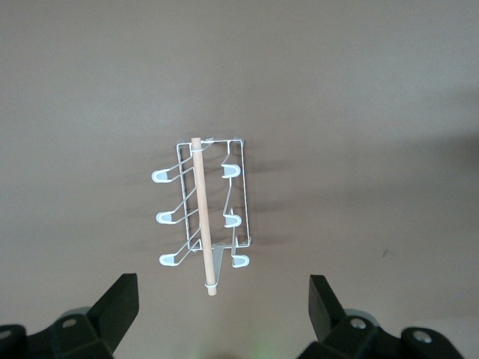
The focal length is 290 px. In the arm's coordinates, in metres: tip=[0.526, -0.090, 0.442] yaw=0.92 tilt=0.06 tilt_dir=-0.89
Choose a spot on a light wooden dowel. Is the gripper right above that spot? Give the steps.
Light wooden dowel: at (195, 141)
Going straight down, the gripper lands at: (240, 181)
Error right in the picture ≈ -0.058 m
Error up in the picture ≈ 0.084 m
Picture right, in the arm's axes = (cos(yaw), sin(yaw)) = (cos(0.92), sin(0.92)) = (0.606, 0.796)
Picture up, in the arm's axes = (-sin(yaw), cos(yaw)) = (-0.796, 0.606)
Move = error right × picture right + error up × picture up = -0.058 × (0.606, 0.796) + 0.084 × (-0.796, 0.606) = (-0.102, 0.005) m
Target = tip + move = (0.526, -0.090) + (-0.102, 0.005) = (0.424, -0.085) m
Distance to move = √((-0.102)² + 0.005²) = 0.102 m
Lined up (within 0.02 m)? 0.102 ≥ 0.02, so no
